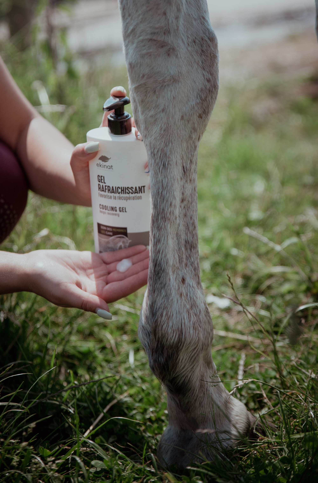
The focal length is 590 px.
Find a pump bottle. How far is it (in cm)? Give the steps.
Location: (118, 183)
Edges: (114, 96), (120, 248)
Size in the image = sqrt((120 - 114)^2 + (248 - 96)^2) = 152 px
Physical size: about 22.0 cm
Depth = focal length * physical size / size in the image = 590 * 22.0 / 152 = 85.4 cm
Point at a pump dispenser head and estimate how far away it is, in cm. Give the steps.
Location: (118, 115)
Edges: (114, 95), (122, 134)
Size in the image = sqrt((122 - 114)^2 + (134 - 95)^2) = 40 px
Physical size: about 5.6 cm
Depth = focal length * physical size / size in the image = 590 * 5.6 / 40 = 82.6 cm
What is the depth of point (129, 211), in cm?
86.5
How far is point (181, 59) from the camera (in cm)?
69.9
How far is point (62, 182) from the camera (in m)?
1.003
